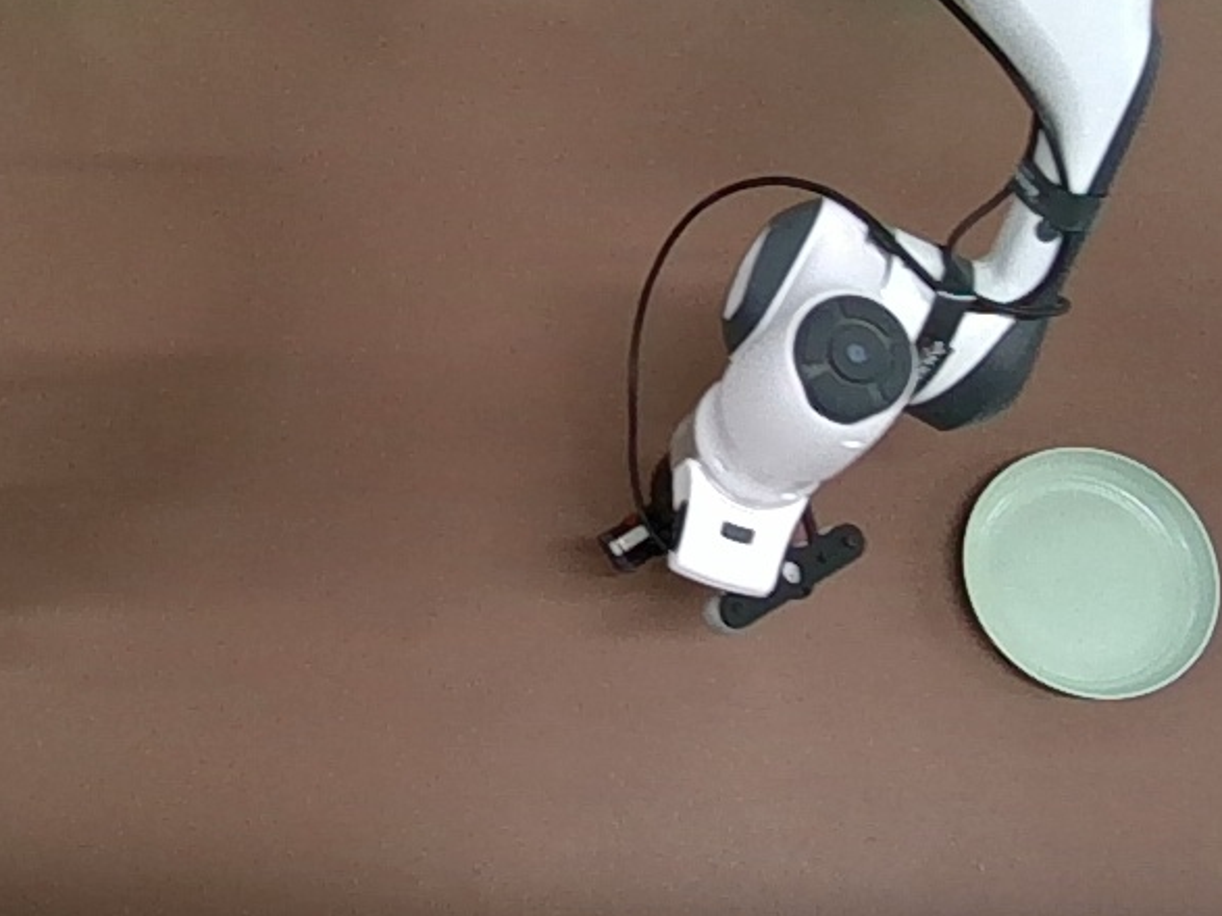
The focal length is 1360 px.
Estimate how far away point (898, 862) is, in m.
0.997
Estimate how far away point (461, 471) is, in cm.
109.5
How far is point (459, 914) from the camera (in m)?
0.989
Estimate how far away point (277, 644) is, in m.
1.050
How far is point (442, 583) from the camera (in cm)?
106.6
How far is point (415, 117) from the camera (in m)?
1.200
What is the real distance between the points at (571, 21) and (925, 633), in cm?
60.8
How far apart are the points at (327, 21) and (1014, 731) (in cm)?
83.1
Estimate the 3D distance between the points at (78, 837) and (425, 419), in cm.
41.4
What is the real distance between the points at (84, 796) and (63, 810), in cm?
1.8
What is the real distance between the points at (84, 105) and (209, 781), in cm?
59.8
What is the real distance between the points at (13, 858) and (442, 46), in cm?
75.7
